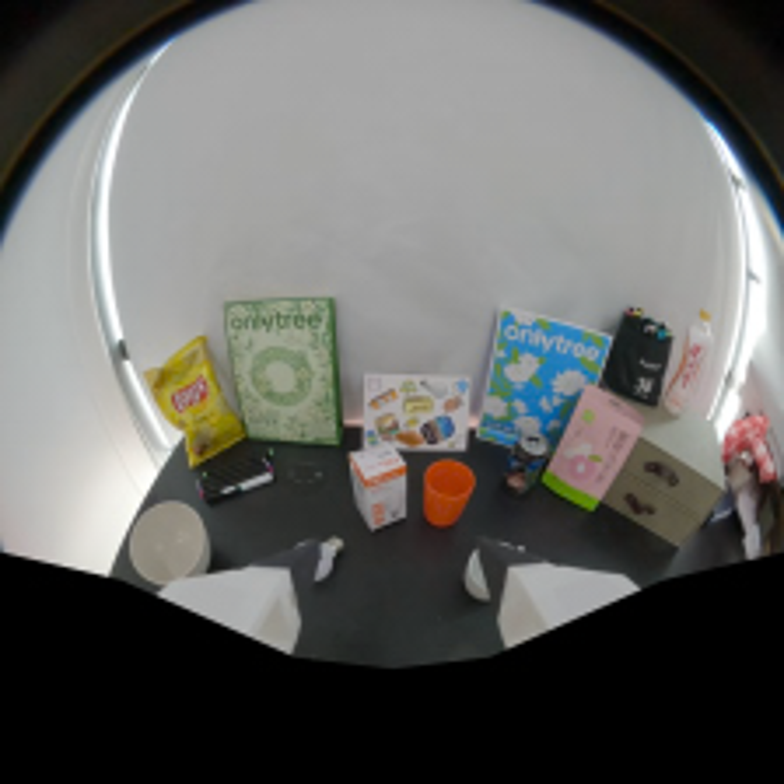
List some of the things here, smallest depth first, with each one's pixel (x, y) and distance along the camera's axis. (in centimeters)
white bowl: [169, 540], 33.6 cm
white orange box: [379, 474], 38.4 cm
black drawstring pouch: [638, 355], 42.1 cm
orange cup: [449, 484], 46.7 cm
blue onlytree box: [540, 365], 49.2 cm
yellow chip bag: [187, 390], 49.7 cm
green onlytree box: [285, 365], 52.3 cm
white sticker box: [404, 411], 59.0 cm

